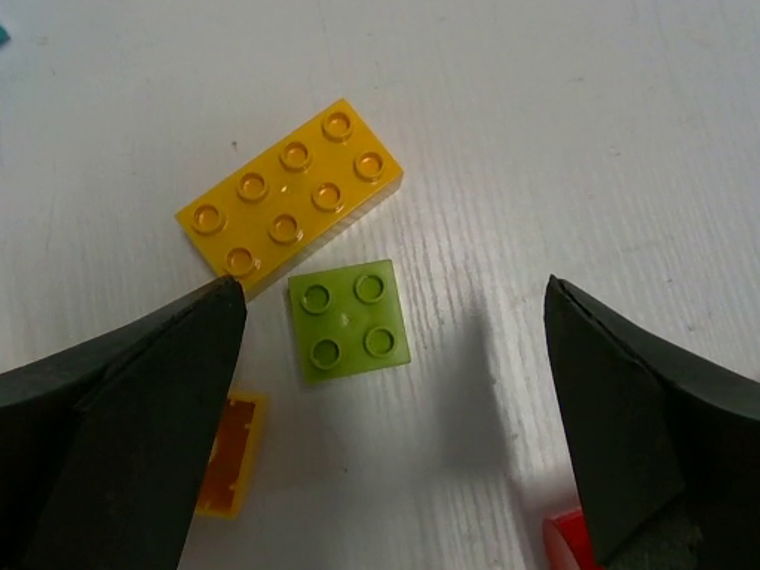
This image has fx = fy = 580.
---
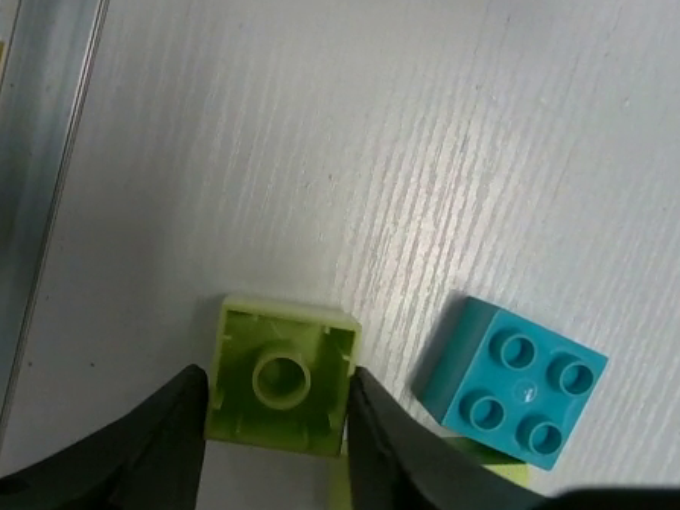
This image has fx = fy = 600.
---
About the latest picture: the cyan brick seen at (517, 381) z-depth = 14.2 cm
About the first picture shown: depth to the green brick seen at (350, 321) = 16.9 cm
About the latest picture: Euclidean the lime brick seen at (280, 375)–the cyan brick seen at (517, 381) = 5.7 cm
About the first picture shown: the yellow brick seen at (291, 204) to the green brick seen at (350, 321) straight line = 3.9 cm
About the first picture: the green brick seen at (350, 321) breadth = 3.2 cm
